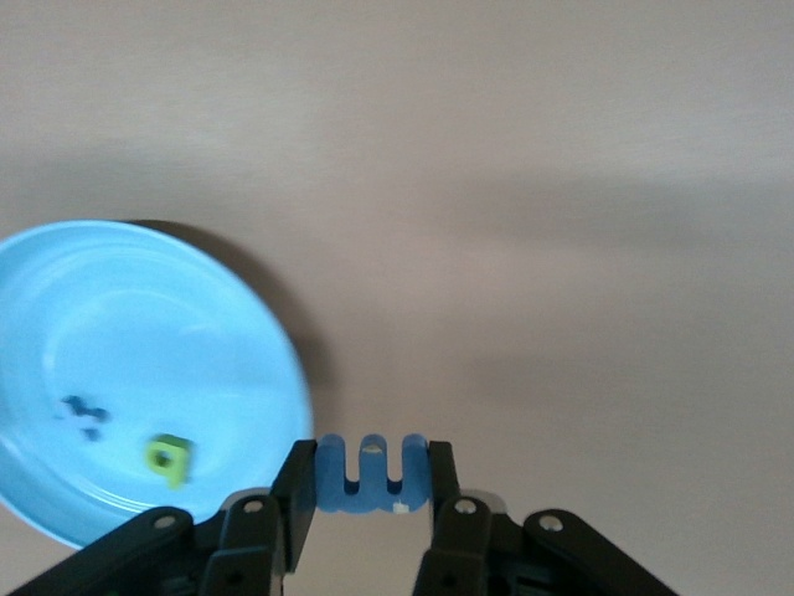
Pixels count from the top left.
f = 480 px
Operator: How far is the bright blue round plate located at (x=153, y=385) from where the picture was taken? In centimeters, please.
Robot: ~27.2 cm
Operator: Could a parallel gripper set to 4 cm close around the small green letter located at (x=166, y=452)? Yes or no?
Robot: yes
